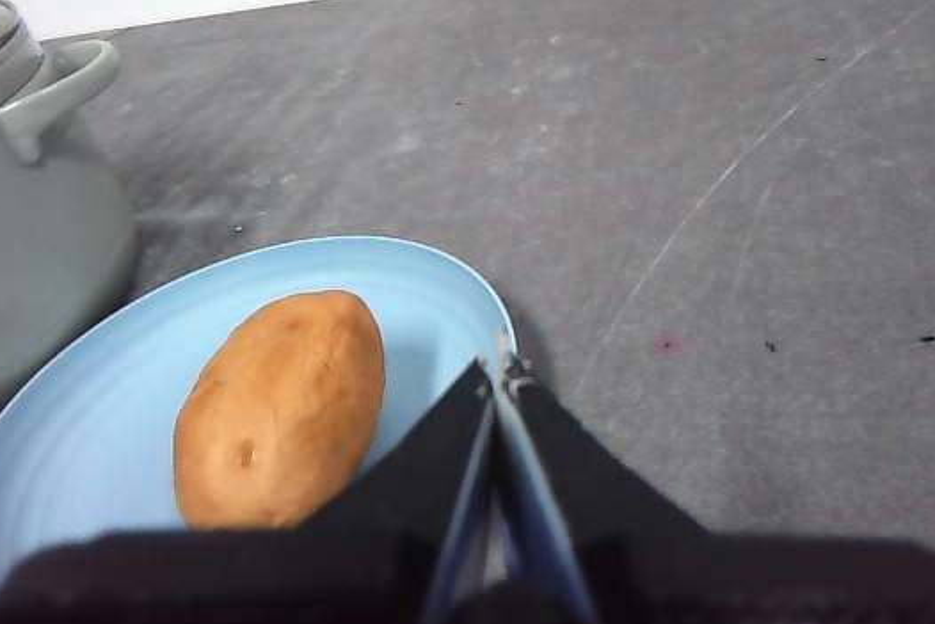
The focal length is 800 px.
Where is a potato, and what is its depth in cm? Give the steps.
Position in the image: (276, 424)
Endpoints: (182, 408), (379, 408)
Size in pixels = 379 - 182 = 197 px
Real size ≈ 6.2 cm
Depth = focal length * real size / size in pixels = 800 * 6.2 / 197 = 25.2 cm
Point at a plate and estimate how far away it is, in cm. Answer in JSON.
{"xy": [70, 464], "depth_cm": 30.5}
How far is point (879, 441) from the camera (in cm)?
25.4
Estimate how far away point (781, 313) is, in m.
0.308
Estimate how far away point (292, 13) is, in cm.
78.4
